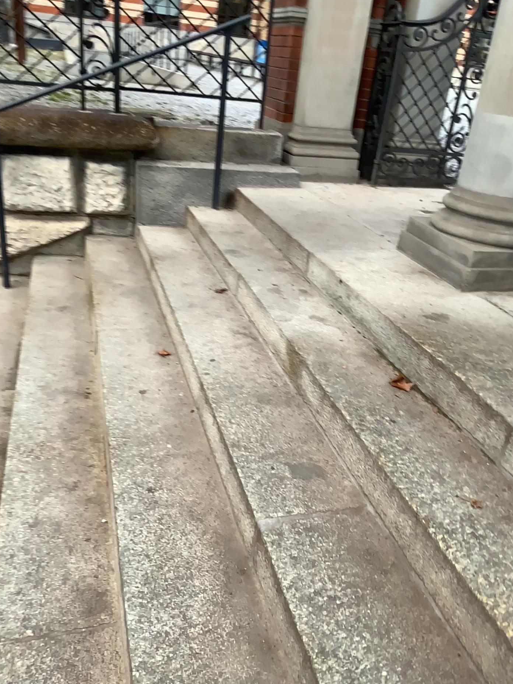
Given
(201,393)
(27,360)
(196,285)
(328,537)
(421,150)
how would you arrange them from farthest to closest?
1. (421,150)
2. (196,285)
3. (27,360)
4. (201,393)
5. (328,537)

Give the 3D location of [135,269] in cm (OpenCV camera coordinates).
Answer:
(-72, -43, 346)

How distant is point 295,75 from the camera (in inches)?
164

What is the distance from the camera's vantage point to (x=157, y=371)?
2.42m

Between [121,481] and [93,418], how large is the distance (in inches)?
22.0

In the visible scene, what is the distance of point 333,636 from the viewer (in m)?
1.22

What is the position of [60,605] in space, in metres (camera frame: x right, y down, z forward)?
(-0.51, 0.69, 1.54)

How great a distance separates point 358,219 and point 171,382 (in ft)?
5.31

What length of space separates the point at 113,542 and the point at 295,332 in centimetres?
99

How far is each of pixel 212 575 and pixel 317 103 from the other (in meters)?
3.57

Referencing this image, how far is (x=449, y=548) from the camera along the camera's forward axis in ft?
4.23

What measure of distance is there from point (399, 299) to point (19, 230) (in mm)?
2630

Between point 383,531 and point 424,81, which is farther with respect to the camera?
point 424,81

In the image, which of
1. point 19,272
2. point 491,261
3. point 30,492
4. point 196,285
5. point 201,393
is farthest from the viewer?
point 19,272

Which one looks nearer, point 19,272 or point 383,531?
point 383,531

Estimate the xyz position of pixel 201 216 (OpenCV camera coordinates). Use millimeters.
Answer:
(-337, -766, 3588)

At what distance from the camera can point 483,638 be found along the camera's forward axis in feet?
3.74

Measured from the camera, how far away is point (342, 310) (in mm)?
2428

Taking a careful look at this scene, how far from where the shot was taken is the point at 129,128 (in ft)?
12.1

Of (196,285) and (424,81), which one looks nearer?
(196,285)

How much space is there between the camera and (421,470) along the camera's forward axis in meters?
1.53

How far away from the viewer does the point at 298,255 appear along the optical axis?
294 cm

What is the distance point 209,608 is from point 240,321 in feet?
4.57
